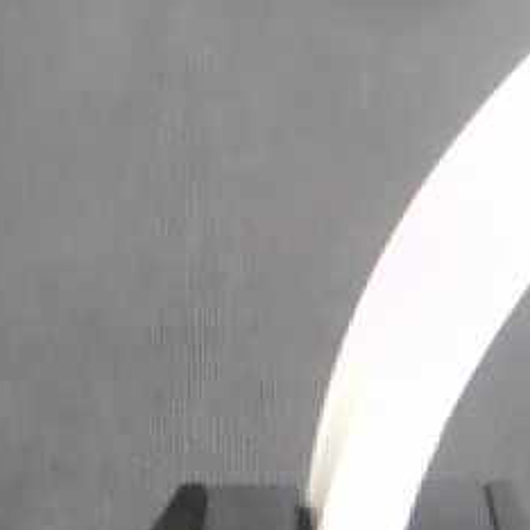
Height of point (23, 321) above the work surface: 0 cm
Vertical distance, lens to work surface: 36 cm
